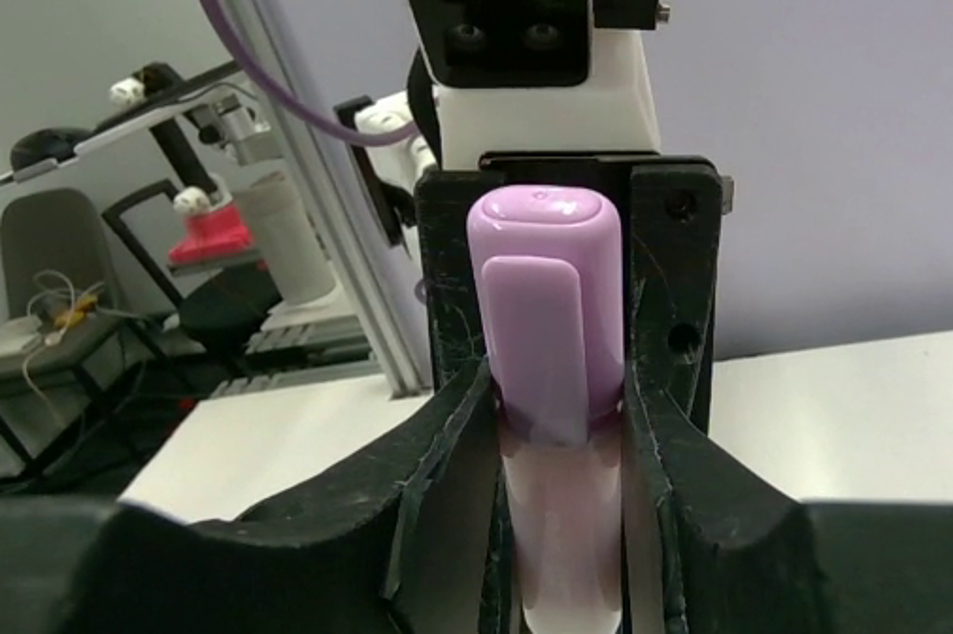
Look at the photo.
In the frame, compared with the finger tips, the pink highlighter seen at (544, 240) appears higher.
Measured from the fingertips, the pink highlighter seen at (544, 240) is 44 millimeters away.
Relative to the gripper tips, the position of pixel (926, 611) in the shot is lower.
